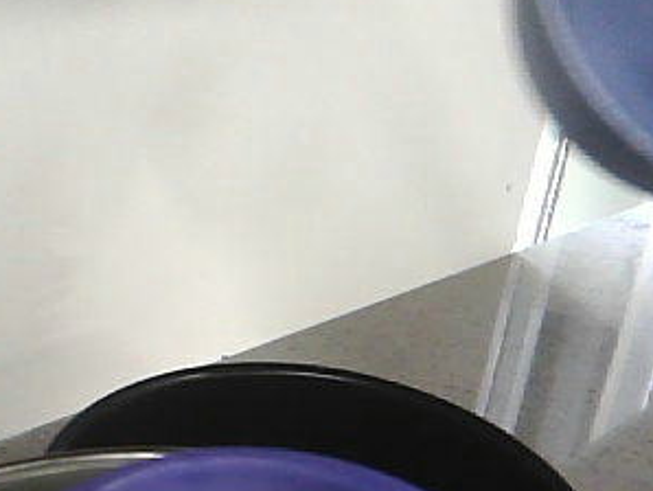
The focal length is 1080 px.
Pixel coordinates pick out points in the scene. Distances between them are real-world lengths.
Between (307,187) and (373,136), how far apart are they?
0.065 m

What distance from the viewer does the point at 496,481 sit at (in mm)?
393

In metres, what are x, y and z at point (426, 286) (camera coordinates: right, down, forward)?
(0.077, 0.031, 0.835)

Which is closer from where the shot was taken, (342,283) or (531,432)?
(531,432)

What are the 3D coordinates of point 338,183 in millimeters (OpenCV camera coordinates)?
(8, -40, 703)

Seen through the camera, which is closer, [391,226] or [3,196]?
[3,196]

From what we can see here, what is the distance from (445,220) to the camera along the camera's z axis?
32.62 inches

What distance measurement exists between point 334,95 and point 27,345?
244mm

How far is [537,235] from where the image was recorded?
96.1cm

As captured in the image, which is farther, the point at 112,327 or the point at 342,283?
the point at 342,283

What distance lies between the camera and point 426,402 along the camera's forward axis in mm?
407

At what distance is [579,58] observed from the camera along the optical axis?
0.332 metres

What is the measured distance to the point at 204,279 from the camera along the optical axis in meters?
0.635

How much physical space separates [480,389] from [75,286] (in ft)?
0.904

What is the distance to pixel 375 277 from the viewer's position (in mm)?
783

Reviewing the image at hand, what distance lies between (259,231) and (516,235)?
33.6 centimetres

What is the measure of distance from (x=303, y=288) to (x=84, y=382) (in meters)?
0.182

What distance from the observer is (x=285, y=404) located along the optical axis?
41.3 cm

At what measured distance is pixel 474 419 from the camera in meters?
0.402

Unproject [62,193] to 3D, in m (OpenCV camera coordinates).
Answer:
(-0.129, -0.025, 0.527)

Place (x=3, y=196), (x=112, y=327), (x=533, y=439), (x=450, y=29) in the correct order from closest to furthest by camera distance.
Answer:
(x=3, y=196) < (x=112, y=327) < (x=533, y=439) < (x=450, y=29)

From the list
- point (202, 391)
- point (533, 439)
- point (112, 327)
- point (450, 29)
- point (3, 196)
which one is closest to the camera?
point (202, 391)

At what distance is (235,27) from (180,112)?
0.054 m
